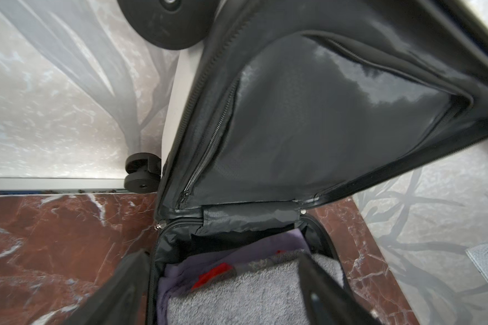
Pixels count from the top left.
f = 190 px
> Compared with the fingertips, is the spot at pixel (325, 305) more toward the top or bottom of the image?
bottom
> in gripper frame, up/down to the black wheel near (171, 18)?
10.8 cm up
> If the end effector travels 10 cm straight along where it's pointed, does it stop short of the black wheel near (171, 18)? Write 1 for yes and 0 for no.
0
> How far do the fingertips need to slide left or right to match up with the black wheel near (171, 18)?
2.8 cm left
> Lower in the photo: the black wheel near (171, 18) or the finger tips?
the finger tips
